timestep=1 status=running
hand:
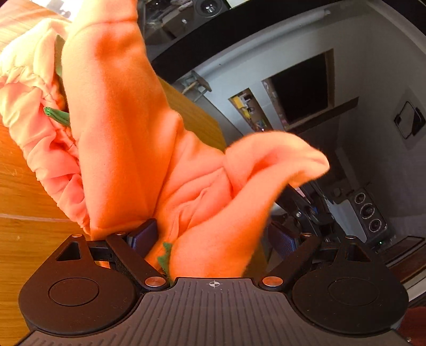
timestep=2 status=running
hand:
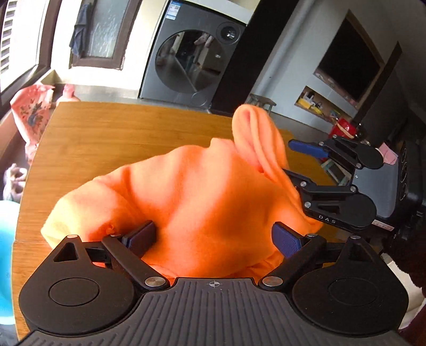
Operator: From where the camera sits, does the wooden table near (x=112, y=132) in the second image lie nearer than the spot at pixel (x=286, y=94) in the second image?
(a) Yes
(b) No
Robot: a
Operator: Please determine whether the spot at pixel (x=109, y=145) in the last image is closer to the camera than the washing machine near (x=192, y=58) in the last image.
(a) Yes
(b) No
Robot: a
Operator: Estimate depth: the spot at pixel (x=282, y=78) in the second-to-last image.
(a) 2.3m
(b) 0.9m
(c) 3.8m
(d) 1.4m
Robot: a
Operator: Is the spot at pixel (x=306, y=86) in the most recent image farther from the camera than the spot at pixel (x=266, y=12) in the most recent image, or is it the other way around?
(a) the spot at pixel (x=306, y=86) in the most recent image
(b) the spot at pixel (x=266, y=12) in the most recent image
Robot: a
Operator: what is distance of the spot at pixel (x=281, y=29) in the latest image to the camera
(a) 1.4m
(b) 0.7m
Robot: a
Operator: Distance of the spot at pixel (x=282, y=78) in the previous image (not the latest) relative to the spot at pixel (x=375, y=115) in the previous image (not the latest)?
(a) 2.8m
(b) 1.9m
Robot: b
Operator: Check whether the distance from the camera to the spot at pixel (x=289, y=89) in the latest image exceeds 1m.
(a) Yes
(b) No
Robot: a
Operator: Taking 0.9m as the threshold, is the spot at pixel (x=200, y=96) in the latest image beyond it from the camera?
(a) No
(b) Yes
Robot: b
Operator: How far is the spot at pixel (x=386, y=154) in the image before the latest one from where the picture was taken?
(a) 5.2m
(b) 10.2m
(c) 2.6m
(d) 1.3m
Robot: c
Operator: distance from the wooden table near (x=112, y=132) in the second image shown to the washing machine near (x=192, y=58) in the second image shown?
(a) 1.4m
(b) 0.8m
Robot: a
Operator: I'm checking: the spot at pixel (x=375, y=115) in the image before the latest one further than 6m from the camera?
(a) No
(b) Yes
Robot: a
